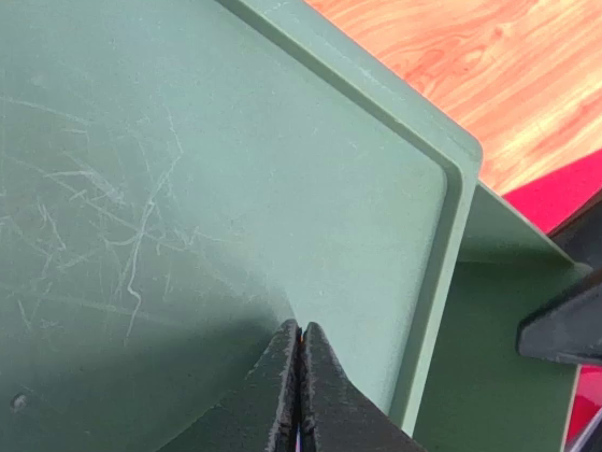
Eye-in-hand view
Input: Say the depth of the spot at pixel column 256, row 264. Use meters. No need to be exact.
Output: 0.16 meters
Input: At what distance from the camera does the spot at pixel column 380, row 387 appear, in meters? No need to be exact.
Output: 0.18 meters
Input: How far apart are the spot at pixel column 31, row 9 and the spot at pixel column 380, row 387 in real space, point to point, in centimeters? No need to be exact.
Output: 12 centimeters
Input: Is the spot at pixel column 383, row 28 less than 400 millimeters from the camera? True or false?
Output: false
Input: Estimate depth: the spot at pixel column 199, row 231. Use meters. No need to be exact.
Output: 0.15 meters
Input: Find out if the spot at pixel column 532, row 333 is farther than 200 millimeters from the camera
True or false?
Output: true
